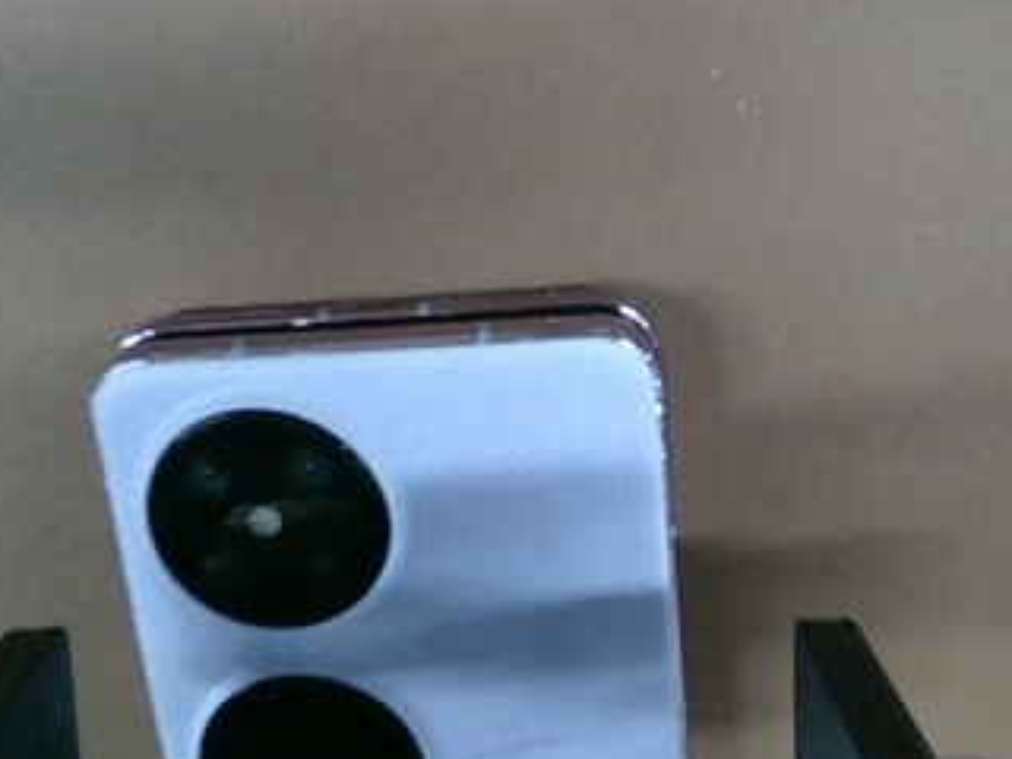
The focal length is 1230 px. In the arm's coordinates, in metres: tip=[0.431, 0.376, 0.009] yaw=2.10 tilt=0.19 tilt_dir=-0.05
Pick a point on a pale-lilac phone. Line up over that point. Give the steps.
Pale-lilac phone: pixel (400, 624)
Where the gripper would land: (436, 646)
Gap right in the image ≈ -0.004 m
Gap up in the image ≈ 0.007 m
Image right, in the arm's axes = (cos(yaw), sin(yaw)) = (cos(2.10), sin(2.10)) = (-0.505, 0.863)
Image up, in the arm's axes = (-sin(yaw), cos(yaw)) = (-0.863, -0.505)
Move = gap right × image right + gap up × image up = -0.004 × (-0.505, 0.863) + 0.007 × (-0.863, -0.505) = (-0.004, -0.007) m
New position = tip + move = (0.431, 0.376) + (-0.004, -0.007) = (0.427, 0.369) m
Distance to move = √((-0.004)² + (-0.007)²) = 0.008 m
Lined up already (within 0.02 m)? 0.008 < 0.02, so yes
